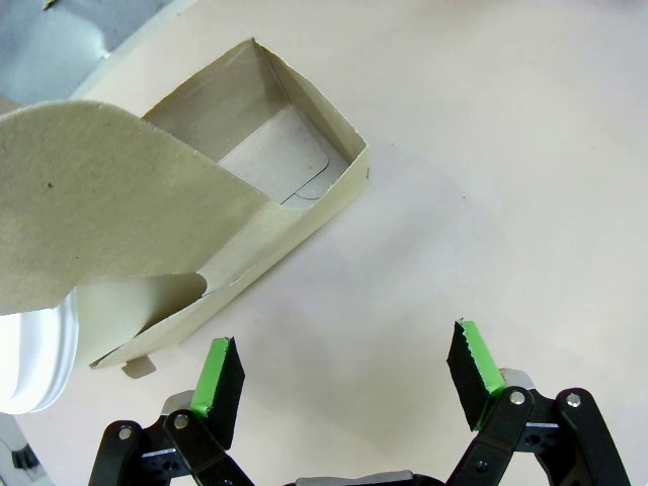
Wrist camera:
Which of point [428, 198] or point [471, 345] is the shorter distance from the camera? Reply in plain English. In the depth comparison of point [428, 198] and point [471, 345], the closer one is point [471, 345].
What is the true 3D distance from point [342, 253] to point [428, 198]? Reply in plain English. Taking depth into account, point [342, 253] and point [428, 198] are 6.8 cm apart.
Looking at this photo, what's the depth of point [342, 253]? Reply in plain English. The camera sees point [342, 253] at a depth of 24.2 cm.
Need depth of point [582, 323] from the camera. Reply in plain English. Along the camera's viewing axis, point [582, 323] is 21.4 cm out.
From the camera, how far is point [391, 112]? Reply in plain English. Point [391, 112] appears at a camera distance of 24.4 cm.
